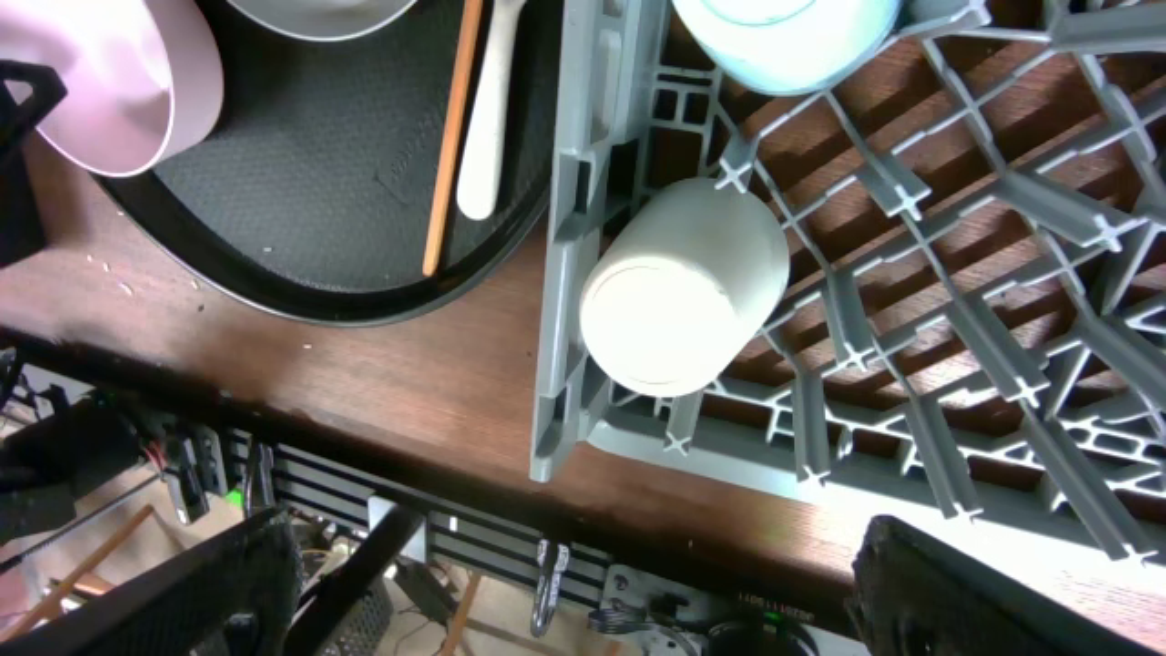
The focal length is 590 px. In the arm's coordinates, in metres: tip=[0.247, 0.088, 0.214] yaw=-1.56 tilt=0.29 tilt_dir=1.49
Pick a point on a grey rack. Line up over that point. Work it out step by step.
Grey rack: at (1126, 434)
Going straight down, the gripper lands at: (678, 299)
Error right in the picture ≈ 0.187 m
Error up in the picture ≈ -0.071 m
Picture right, in the arm's axes = (cos(yaw), sin(yaw)) = (cos(-1.56), sin(-1.56)) = (0.011, -1.000)
Picture up, in the arm's axes = (-sin(yaw), cos(yaw)) = (1.000, 0.011)
Move = error right × picture right + error up × picture up = 0.187 × (0.011, -1.000) + (-0.071) × (1.000, 0.011) = (-0.069, -0.188) m
New position = tip + move = (0.247, 0.088) + (-0.069, -0.188) = (0.178, -0.100) m
Length of the move = √((-0.069)² + (-0.188)²) = 0.200 m
Lined up to begin with (within 0.02 m)? 0.200 ≥ 0.02, so no
